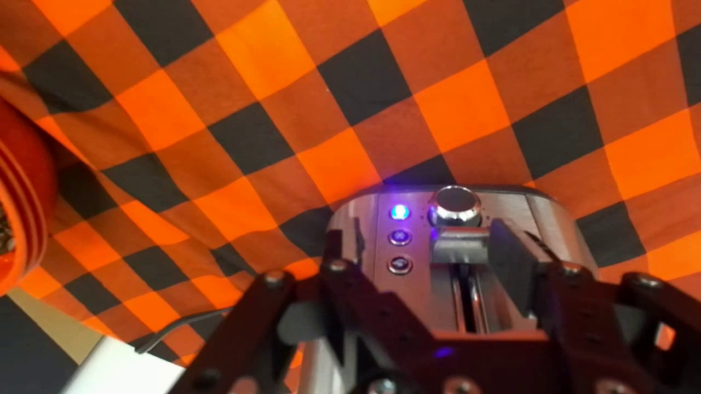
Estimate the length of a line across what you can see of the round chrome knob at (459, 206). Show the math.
Real span ≈ 2.4 cm
Opposite edges: (429, 206), (480, 206)
Span in the image = 480 − 429 = 51 px
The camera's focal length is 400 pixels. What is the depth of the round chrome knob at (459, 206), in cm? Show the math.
Distance = focal length × real span ÷ span in the image = 400 × 2.4 ÷ 51 = 18.8 cm
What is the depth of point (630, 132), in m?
0.217
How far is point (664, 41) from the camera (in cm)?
19.1
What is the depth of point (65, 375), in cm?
74.2
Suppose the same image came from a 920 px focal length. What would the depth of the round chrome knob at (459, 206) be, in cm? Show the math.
Distance = focal length × real span ÷ span in the image = 920 × 2.4 ÷ 51 = 43.3 cm
